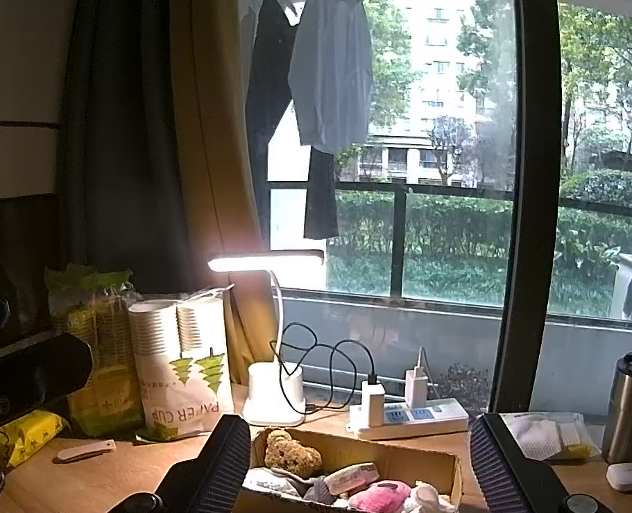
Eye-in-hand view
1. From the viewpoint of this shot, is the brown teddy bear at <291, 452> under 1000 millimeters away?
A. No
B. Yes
B.
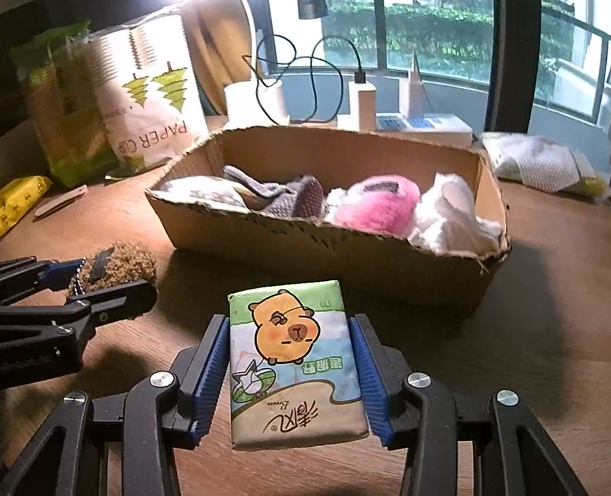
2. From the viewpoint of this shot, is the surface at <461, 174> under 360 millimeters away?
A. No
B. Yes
B.
